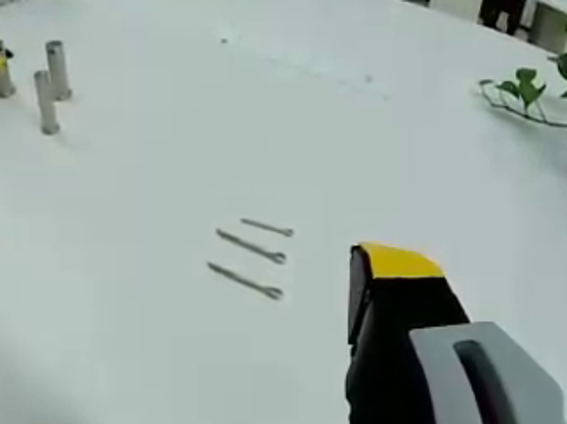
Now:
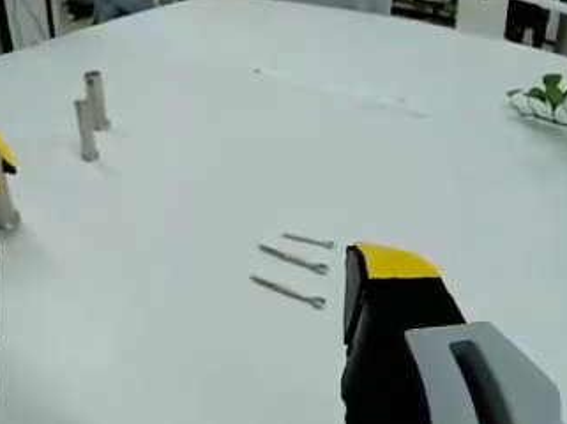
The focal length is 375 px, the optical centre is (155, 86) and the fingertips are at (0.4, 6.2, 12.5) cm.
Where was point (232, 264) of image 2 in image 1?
[190, 249]
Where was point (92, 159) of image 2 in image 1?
[52, 133]
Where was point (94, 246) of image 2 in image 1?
[52, 225]
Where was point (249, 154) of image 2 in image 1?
[212, 131]
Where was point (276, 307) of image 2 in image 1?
[234, 296]
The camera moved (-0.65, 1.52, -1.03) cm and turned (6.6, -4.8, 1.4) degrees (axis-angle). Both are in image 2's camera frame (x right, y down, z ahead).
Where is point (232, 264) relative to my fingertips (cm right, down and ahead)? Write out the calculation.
Match in image 1: (190, 249)
Lens distortion: too large to triangulate
Estimated depth ≈ 23.0 cm
Right of the camera ≈ 5.2 cm
Down from the camera ≈ 12.1 cm
Offset = (right, down, depth) - fingertips = (5.2, 12.1, 23.0) - (0.4, 6.2, 12.5) = (4.8, 5.9, 10.5) cm
Would the fingertips close on that exact spot? no
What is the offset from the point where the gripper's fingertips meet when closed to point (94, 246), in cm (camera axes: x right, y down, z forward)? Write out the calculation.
Match in image 1: (52, 225)
Lens distortion: large, but it has little effect on this depth
Corrected for the turn = (52, 225) rotated by (-6.6, 4.8, -1.4) degrees = (85, 275)
Shift in y = 275 - 246 = 29 px
Pixels from centre = 275 - 86 = 189 px
Depth = (focal length × move down - pixels from centre × move ahead) / shift = (375 × 1.52 - 189 × (-1.03)) / 29 = (570 - (-194.67)) / 29 = 764.67 / 29 = 26.4 cm
Right of the camera ≈ -4.7 cm
Down from the camera ≈ 12.2 cm
Offset = (right, down, depth) - fingertips = (-4.7, 12.2, 26.4) - (0.4, 6.2, 12.5) = (-5.1, 6.0, 13.9) cm
Would the fingertips close on that exact spot? no
